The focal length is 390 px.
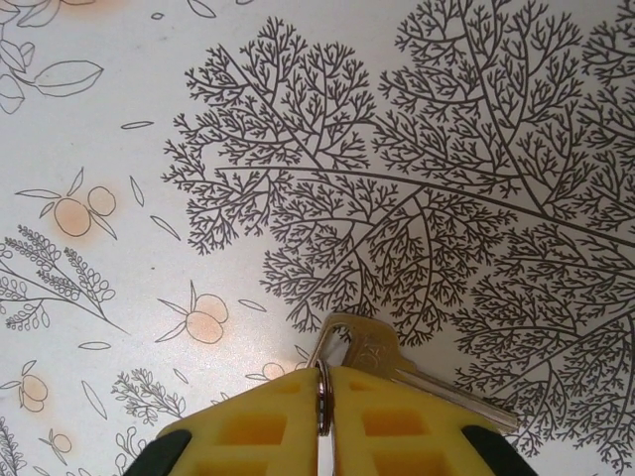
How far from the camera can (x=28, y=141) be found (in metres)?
0.105

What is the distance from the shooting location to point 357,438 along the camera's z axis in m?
0.061

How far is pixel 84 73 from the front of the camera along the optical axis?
0.321 ft

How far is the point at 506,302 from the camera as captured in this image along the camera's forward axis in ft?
0.294

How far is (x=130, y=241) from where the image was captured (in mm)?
105

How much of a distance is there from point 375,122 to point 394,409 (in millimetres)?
60

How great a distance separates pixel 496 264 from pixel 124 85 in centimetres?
10.0

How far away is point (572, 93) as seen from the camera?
0.258 ft

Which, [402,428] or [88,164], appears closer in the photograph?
[402,428]

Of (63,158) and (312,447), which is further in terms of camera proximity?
(63,158)

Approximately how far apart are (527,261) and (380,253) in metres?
0.033

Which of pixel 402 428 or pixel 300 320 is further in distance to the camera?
pixel 300 320

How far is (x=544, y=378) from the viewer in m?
0.091

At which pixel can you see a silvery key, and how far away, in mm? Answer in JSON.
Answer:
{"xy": [392, 359], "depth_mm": 97}

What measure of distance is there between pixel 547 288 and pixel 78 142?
0.402 ft

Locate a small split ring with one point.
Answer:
(320, 392)

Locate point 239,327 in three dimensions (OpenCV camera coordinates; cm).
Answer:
(-2.2, 2.4, 10.4)

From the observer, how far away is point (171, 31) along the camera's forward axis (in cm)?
9.2

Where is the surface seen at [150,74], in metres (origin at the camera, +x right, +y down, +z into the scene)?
(-0.042, -0.040, 0.095)
